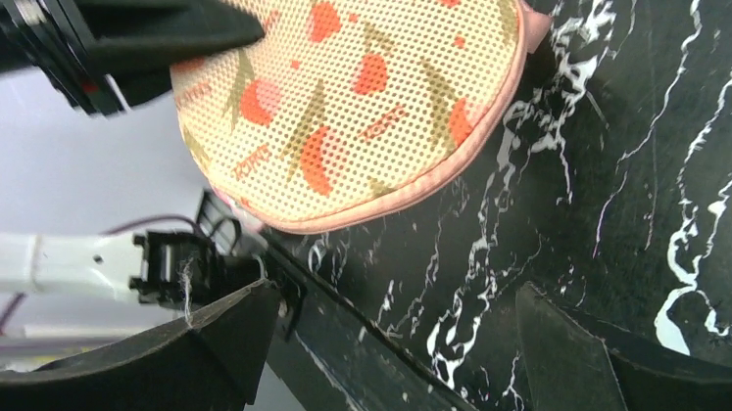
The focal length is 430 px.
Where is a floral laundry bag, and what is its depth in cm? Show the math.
Position in the image: (338, 116)
Edge pixels: (179, 116), (500, 116)
Apparent size = 500 − 179 = 321 px
Actual size ≈ 15.4 cm
Distance = focal length × actual size ÷ apparent size = 430 × 15.4 ÷ 321 = 20.6 cm
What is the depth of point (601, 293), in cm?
24.9
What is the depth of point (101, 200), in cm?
66.1
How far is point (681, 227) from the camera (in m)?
0.224
